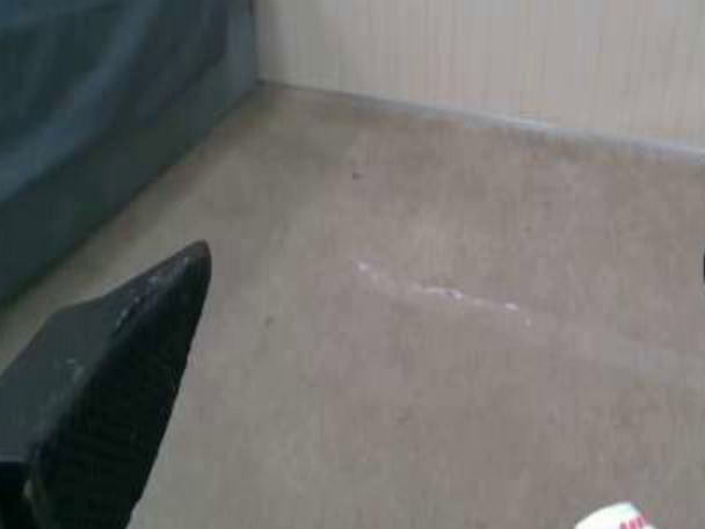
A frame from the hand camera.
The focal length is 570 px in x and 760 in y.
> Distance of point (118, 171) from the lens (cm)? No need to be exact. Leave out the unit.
89
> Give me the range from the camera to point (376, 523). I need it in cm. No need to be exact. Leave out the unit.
51
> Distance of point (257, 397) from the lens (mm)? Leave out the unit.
632
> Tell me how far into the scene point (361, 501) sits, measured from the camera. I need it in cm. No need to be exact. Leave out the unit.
53
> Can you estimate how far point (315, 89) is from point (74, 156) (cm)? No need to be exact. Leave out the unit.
53
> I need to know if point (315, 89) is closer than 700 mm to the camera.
No
